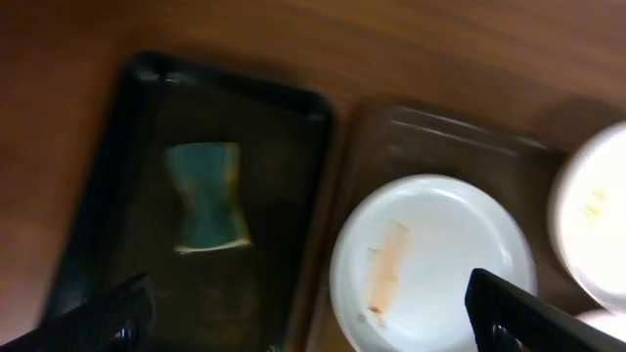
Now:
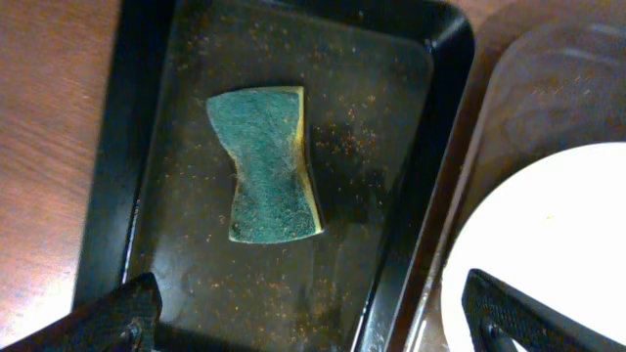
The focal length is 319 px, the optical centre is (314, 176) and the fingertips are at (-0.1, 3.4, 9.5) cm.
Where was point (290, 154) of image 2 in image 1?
[225, 187]
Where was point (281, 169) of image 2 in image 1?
[218, 197]
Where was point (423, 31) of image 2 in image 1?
[307, 110]
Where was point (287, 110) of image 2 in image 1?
[224, 157]
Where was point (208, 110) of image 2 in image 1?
[167, 157]
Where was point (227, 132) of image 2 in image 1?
[179, 171]
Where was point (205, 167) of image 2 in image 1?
[161, 198]
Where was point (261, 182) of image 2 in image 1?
[203, 205]
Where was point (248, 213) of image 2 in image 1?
[194, 227]
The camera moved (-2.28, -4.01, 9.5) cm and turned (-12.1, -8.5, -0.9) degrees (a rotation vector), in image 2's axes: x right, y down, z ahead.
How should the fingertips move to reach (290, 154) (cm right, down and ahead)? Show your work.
Match in image 1: (225, 187)
Lens distortion: small
Without the rotation = (225, 187) rotated by (12.1, 8.5, 0.9) degrees = (274, 119)
Parallax in y = 119 - 154 = -35 px
Pixels from centre = 119 - 176 = -57 px
Depth = (focal length × move down - pixels from centre × move ahead) / parallax = (319 × (-4.01) - (-57) × 9.5) / (-35) = (-1279.19 - (-541.5)) / (-35) = -737.69 / (-35) = 21.1 cm
Right of the camera = (x - centre x) × depth / focal length = (290 - 314) × 21.1 / 319 = -1.6 cm
Down from the camera = (y - centre y) × depth / focal length = (154 - 176) × 21.1 / 319 = -1.5 cm
From the fingertips = (right, down, depth) - fingertips = (-1.6, -1.5, 21.1) - (-0.1, 3.4, 9.5) = (-1.5, -4.9, 11.6) cm
If I closed now, would that point be between the fingertips? no
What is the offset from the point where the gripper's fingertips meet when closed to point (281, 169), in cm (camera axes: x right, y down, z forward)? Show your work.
Match in image 1: (218, 197)
Lens distortion: small
Without the rotation = (218, 197) rotated by (12.1, 8.5, 0.9) degrees = (268, 128)
Parallax in y = 128 - 169 = -41 px
Pixels from centre = 128 - 176 = -48 px
Depth = (focal length × move down - pixels from centre × move ahead) / parallax = (319 × (-4.01) - (-48) × 9.5) / (-41) = (-1279.19 - (-456)) / (-41) = -823.19 / (-41) = 20.1 cm
Right of the camera = (x - centre x) × depth / focal length = (281 - 314) × 20.1 / 319 = -2.1 cm
Down from the camera = (y - centre y) × depth / focal length = (169 - 176) × 20.1 / 319 = -0.4 cm
From the fingertips = (right, down, depth) - fingertips = (-2.1, -0.4, 20.1) - (-0.1, 3.4, 9.5) = (-2.0, -3.8, 10.6) cm
If I closed now, would that point be between the fingertips? no
